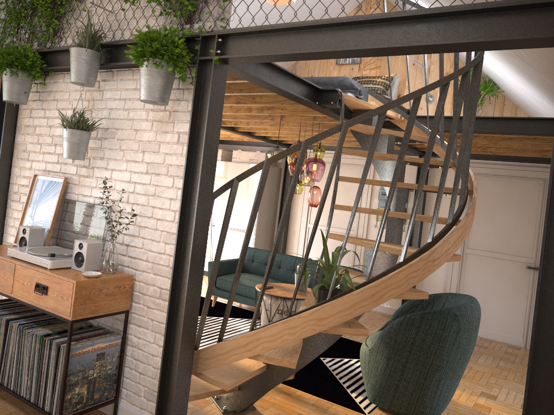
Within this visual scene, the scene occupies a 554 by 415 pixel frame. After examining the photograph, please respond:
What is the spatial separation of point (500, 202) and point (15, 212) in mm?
5643

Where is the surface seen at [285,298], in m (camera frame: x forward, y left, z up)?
(4.63, -0.08, -1.07)

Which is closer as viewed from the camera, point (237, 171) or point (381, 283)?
point (381, 283)

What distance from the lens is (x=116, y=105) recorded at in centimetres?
339

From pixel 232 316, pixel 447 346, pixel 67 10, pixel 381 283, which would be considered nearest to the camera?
pixel 381 283

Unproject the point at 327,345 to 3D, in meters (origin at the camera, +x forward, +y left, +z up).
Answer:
(3.21, -0.34, -1.06)

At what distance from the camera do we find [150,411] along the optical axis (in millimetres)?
3022

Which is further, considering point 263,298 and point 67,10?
point 263,298

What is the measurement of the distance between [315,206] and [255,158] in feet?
9.55

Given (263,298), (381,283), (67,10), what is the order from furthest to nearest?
(263,298) → (67,10) → (381,283)

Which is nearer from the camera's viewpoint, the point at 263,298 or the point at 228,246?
the point at 263,298

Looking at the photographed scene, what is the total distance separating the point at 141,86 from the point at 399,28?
153 centimetres

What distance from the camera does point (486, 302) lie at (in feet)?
20.9

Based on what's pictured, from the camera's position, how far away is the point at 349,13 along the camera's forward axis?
25.2 feet

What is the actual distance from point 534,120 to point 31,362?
14.0 ft

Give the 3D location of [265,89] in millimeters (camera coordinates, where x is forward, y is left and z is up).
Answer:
(3812, 93, 774)

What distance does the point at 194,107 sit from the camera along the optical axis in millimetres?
2885

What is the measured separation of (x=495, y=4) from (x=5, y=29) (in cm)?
383

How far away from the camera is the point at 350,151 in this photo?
12.7ft

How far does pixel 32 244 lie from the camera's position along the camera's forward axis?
341 centimetres

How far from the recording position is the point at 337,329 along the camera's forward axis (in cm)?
275

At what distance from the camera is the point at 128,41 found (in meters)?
3.22

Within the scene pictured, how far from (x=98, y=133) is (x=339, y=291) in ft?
6.72
